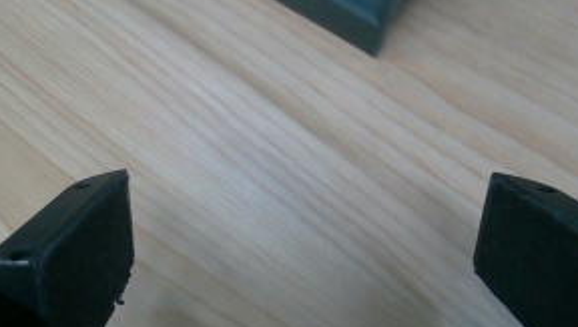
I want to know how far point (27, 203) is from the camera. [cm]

12.1 cm

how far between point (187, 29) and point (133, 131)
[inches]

1.9 in

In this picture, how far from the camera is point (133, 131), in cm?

13.6 cm

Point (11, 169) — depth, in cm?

12.6 cm

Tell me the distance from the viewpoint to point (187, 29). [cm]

16.1 cm

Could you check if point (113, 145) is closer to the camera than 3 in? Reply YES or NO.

NO

